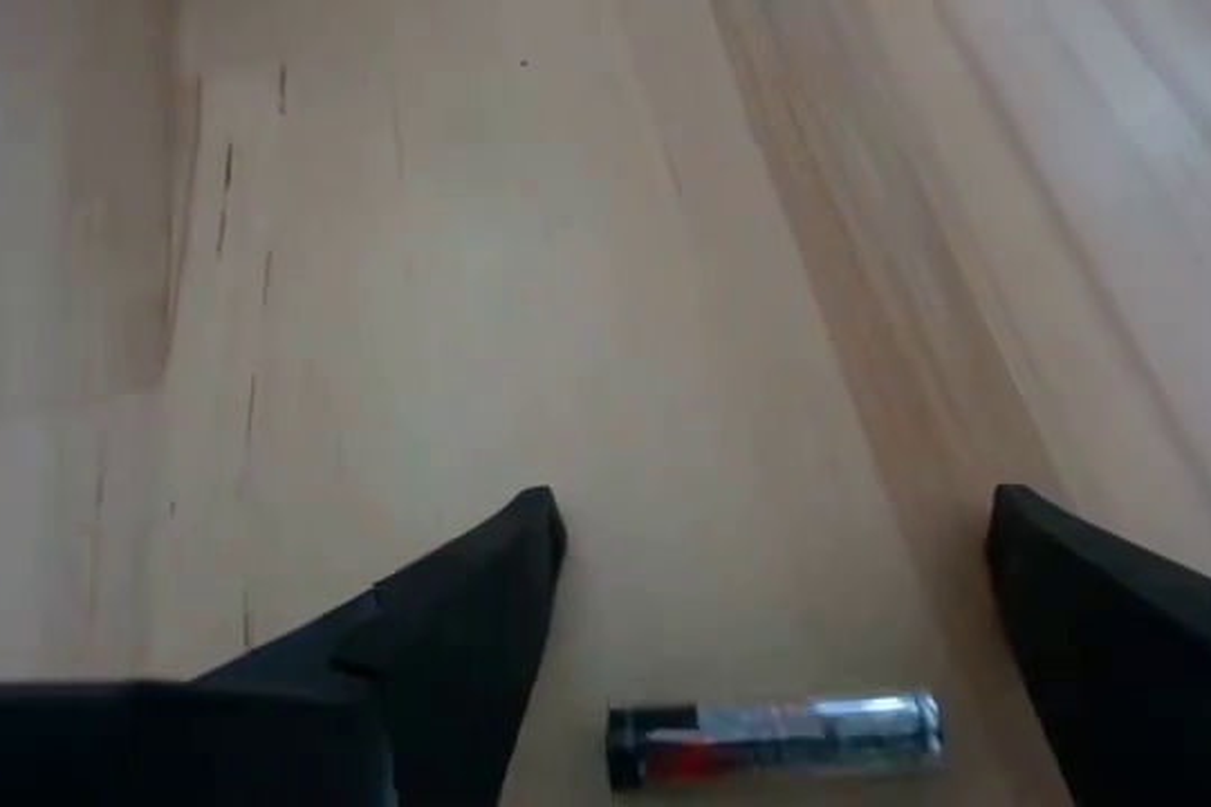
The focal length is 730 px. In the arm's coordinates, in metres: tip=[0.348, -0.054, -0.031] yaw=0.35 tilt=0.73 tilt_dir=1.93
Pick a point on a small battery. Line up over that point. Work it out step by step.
Small battery: pixel (774, 734)
Where the gripper would land: (757, 530)
Offset right in the image ~ -0.001 m
Offset up in the image ~ -0.027 m
Image right, in the arm's axes = (cos(yaw), sin(yaw)) = (cos(0.35), sin(0.35)) = (0.939, 0.343)
Image up, in the arm's axes = (-sin(yaw), cos(yaw)) = (-0.343, 0.939)
Move = offset right * image right + offset up * image up = -0.001 * (0.939, 0.343) + (-0.027) * (-0.343, 0.939) = (0.008, -0.026) m
New position = tip + move = (0.348, -0.054) + (0.008, -0.026) = (0.356, -0.080) m
Length of the move = sqrt(0.008**2 + (-0.026)**2) = 0.027 m
Lined up to begin with (within 0.02 m)? 0.027 >= 0.02, so no
